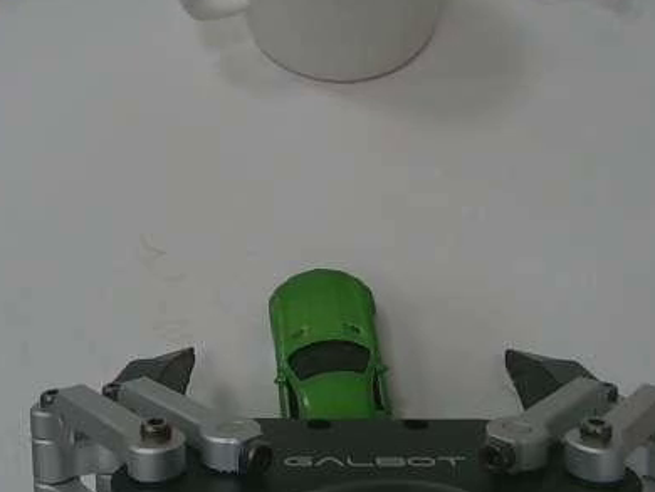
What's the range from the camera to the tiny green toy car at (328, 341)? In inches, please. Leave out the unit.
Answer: 8.8
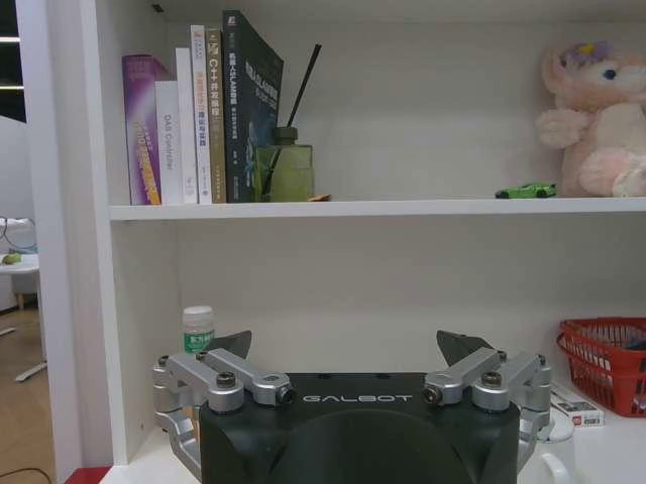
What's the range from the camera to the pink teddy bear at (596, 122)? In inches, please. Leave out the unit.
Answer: 24.8
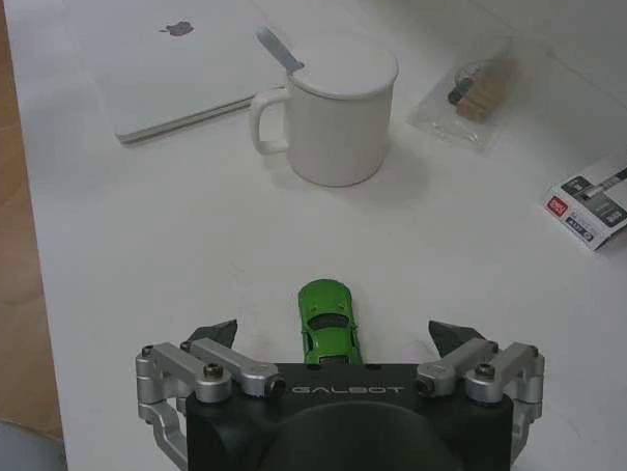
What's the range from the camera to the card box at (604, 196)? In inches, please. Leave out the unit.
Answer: 12.8
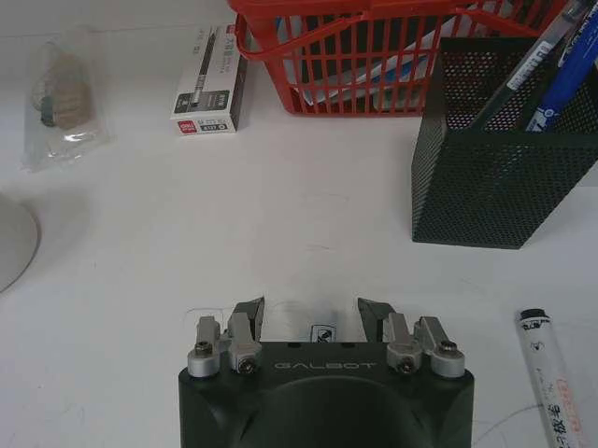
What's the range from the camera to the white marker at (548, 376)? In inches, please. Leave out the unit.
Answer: 7.7
